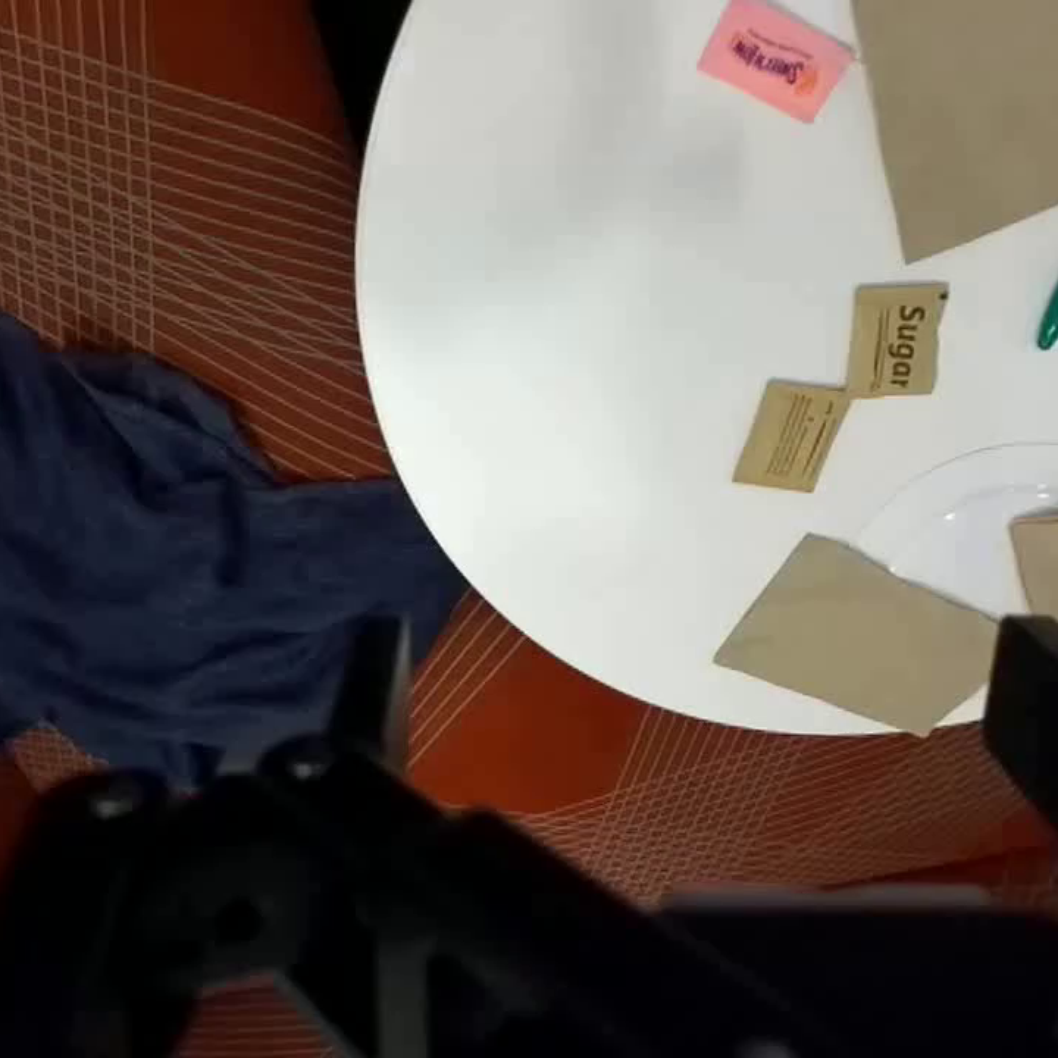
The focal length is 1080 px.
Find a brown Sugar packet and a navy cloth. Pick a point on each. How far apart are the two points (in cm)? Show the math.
Brown Sugar packet: pixel (900, 306), depth ≈ 54.4 cm
Navy cloth: pixel (18, 509), depth ≈ 83.8 cm
Difference in the image plane ≈ 58.2 cm
Depth difference = 83.8 - 54.4 = 29.4 cm
Straight-line distance = √(difference in the image plane² + depth difference²) = √(58.2² + 29.4²) = 65.2 cm
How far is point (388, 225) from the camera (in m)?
0.522
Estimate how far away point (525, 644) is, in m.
1.011
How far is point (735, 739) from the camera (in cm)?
108.6
